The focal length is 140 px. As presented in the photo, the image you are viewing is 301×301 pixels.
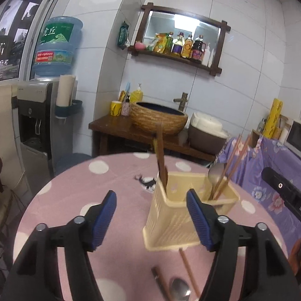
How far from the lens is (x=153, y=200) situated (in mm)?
231

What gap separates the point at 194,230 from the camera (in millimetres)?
219

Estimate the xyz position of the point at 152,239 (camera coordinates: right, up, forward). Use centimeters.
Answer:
(0.3, -16.3, 22.3)

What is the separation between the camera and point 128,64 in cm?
104.8

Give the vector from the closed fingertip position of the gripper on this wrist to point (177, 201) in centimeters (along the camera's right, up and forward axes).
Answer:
(5.1, -5.9, 12.8)

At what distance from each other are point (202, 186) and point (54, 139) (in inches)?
33.06

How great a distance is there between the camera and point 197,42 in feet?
2.66

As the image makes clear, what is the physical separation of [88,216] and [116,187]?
1.070 feet

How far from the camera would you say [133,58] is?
1021 millimetres

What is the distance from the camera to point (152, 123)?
800mm

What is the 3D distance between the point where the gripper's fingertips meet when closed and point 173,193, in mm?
133

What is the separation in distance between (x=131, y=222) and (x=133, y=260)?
9.5 cm

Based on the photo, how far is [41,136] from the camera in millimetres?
657

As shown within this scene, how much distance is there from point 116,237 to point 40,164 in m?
0.80

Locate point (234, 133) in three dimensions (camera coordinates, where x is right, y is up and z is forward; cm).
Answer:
(79.2, 17.0, 115.9)

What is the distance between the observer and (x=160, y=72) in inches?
41.34

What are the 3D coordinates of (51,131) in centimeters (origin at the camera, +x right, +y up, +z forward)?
(-57.2, 11.4, 67.3)

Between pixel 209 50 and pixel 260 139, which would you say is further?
pixel 260 139

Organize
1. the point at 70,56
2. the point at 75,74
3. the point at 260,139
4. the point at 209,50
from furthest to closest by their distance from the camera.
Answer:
the point at 260,139 > the point at 209,50 > the point at 75,74 > the point at 70,56

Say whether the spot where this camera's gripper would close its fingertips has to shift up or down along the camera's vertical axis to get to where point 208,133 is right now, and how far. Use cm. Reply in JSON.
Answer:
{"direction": "up", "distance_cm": 13.2}

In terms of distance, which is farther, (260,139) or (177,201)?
(260,139)

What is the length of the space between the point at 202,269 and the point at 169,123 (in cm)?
71.9

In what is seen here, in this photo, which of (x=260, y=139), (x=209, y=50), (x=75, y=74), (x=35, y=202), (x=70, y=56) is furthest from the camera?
(x=260, y=139)

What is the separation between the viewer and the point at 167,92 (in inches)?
43.75

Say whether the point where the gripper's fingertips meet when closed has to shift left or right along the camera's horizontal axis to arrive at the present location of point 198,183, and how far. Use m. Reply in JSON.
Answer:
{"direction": "right", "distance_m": 0.088}

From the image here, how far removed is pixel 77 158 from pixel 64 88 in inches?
19.30

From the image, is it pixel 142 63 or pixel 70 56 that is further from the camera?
pixel 142 63
